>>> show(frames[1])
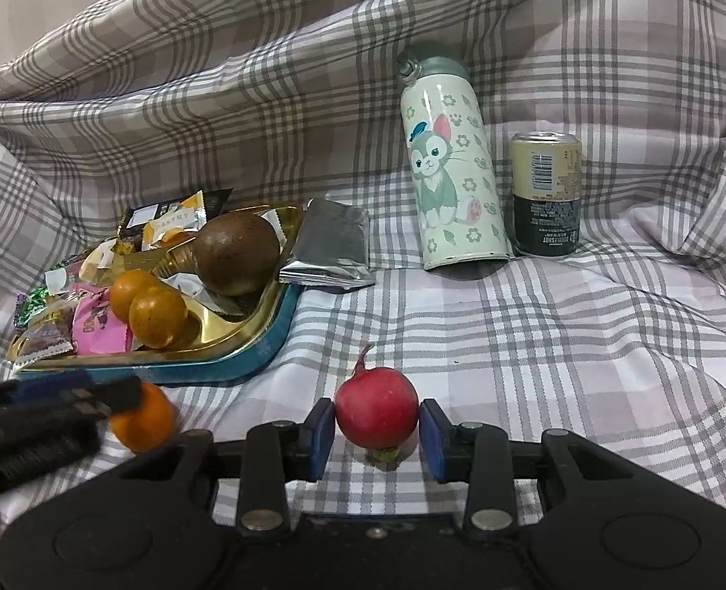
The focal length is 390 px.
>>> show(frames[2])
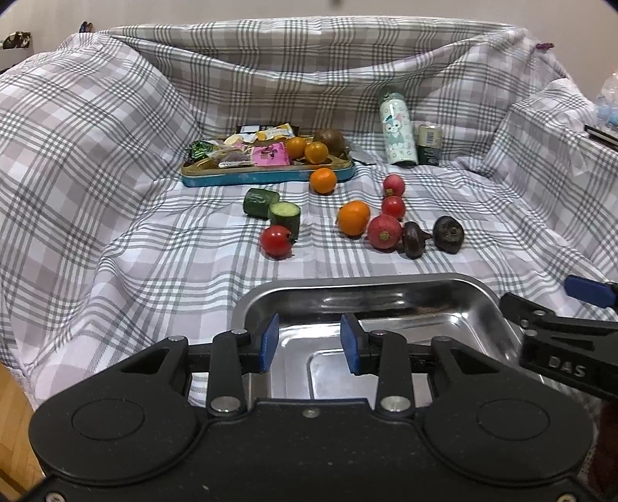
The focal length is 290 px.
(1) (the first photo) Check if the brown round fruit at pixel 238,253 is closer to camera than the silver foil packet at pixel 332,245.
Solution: yep
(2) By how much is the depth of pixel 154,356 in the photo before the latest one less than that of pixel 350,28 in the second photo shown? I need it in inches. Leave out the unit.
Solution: 9.4
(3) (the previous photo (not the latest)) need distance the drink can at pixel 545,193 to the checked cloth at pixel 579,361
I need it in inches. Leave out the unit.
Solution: 5.1
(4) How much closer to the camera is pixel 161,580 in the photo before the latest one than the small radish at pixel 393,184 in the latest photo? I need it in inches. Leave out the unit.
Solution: 15.1
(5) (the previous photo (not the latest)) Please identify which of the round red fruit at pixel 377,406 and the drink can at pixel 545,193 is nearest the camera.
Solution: round red fruit
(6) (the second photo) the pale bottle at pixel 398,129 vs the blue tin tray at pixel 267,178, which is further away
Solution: pale bottle
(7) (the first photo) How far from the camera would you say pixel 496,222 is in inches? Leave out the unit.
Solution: 10.4
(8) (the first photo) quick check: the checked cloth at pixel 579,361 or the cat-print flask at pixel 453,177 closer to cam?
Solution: checked cloth
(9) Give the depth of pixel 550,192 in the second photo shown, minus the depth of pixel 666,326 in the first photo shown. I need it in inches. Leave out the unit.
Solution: 7.7
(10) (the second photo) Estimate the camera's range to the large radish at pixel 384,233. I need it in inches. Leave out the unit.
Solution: 12.0
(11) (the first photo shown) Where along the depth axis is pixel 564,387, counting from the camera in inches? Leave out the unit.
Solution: 7.2
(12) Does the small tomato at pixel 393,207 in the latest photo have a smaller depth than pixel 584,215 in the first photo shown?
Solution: nope
